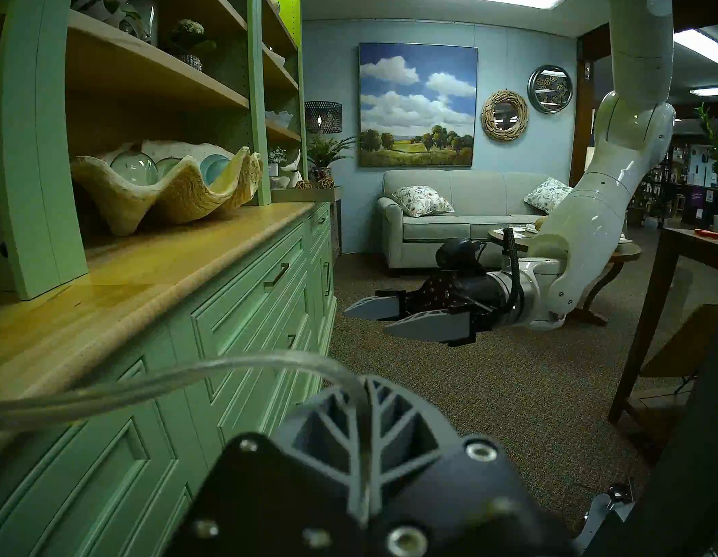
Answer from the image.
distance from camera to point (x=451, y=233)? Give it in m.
2.74m

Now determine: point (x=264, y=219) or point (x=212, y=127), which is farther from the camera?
point (x=212, y=127)

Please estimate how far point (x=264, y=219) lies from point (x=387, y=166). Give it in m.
2.76m

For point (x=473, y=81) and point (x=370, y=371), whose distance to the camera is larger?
point (x=473, y=81)

